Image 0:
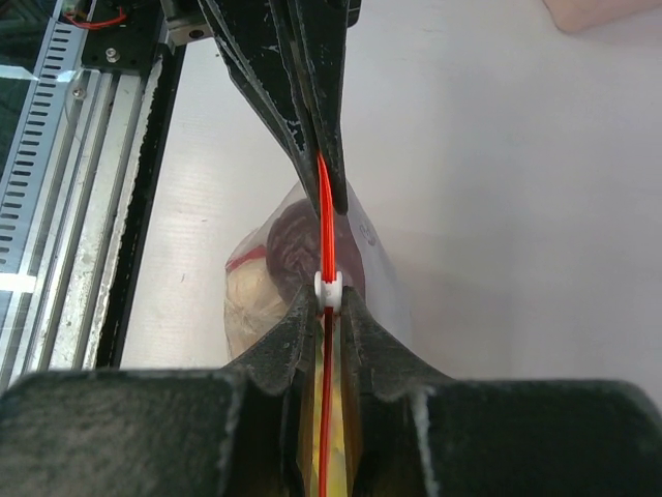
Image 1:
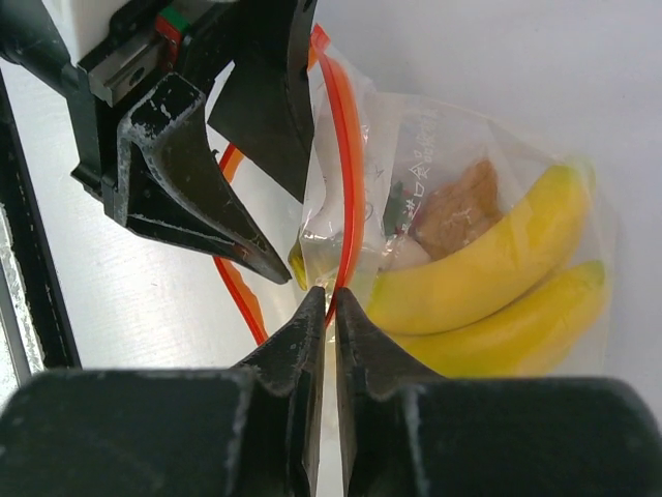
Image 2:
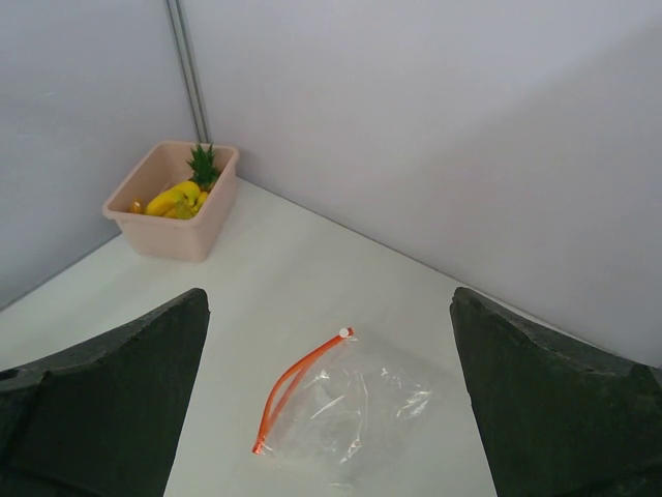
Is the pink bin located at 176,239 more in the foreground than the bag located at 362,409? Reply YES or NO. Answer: NO.
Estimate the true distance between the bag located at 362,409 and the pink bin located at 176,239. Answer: 507 mm.
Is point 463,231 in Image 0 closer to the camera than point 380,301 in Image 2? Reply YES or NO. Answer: YES.
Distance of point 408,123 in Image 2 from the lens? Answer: 753 mm.
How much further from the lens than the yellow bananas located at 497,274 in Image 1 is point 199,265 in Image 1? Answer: 86 mm.
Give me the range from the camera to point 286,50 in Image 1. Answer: 143 mm.
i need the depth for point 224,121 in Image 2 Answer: 1057 mm.
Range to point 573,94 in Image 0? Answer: 434 mm.
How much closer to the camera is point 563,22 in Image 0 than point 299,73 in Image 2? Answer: 387 mm.
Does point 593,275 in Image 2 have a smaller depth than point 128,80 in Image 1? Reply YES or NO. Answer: NO.
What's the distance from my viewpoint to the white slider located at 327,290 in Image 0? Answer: 138 mm.
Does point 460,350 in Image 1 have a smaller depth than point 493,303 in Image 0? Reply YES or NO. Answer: YES.
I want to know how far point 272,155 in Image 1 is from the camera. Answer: 199 mm.
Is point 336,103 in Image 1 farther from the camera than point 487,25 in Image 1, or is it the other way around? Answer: Point 487,25 in Image 1.
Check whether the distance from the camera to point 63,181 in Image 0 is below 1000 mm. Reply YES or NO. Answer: YES.
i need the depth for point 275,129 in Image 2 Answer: 963 mm.
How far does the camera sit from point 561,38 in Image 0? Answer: 449 mm.
